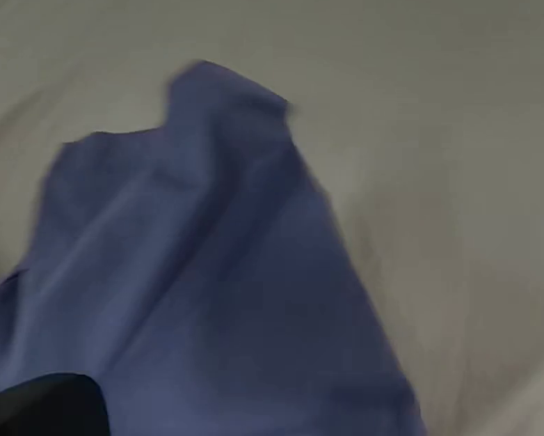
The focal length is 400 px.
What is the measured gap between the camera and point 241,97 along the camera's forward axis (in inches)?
9.15

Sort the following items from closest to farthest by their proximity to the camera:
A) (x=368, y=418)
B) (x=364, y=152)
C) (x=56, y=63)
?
1. (x=368, y=418)
2. (x=364, y=152)
3. (x=56, y=63)

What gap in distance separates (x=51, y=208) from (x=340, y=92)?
0.185 m

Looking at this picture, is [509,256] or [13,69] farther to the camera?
[13,69]

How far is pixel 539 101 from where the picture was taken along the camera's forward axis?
220 millimetres

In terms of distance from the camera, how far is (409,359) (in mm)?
157

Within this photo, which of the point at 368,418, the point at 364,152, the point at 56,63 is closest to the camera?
the point at 368,418

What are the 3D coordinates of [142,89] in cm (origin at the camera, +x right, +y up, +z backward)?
(-9.0, 8.5, -25.1)

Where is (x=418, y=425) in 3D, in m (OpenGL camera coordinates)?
(0.057, -0.086, -0.140)

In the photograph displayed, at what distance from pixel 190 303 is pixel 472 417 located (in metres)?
0.131

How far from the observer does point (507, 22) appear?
10.62 inches

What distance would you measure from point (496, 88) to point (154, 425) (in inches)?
10.95

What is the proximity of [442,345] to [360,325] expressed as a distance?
0.038 m

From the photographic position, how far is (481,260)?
0.571 ft

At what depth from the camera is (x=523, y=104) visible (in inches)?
8.66

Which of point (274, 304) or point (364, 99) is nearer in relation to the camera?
point (274, 304)

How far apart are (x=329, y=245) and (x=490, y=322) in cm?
8.5

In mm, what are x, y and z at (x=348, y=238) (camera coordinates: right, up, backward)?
(36, -10, -187)

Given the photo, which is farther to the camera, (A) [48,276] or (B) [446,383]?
(A) [48,276]

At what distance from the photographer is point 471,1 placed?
28.6 cm

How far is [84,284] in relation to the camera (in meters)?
0.172

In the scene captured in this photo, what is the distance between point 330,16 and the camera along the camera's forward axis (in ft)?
0.914
